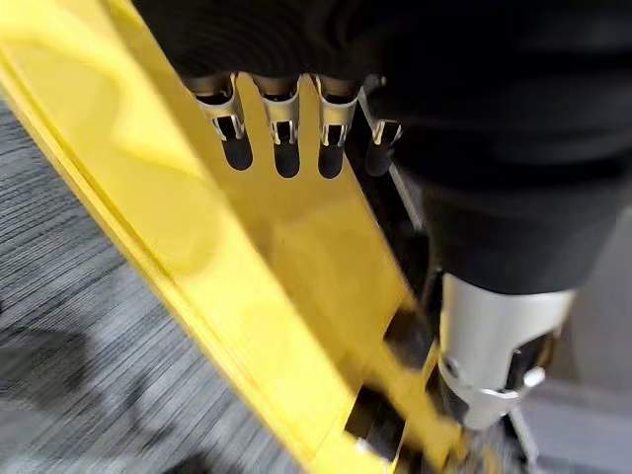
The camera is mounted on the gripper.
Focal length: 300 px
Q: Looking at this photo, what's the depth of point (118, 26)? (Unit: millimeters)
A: Close to 369 millimeters.
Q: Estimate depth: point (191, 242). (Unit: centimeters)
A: It's 40.1 centimeters away.
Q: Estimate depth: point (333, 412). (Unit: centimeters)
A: I'd say 52.5 centimeters.
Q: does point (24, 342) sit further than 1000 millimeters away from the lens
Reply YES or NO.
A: NO
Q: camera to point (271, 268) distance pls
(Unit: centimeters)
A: About 46.8 centimeters from the camera.
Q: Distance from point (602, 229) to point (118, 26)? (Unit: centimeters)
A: My estimate is 51.5 centimeters.
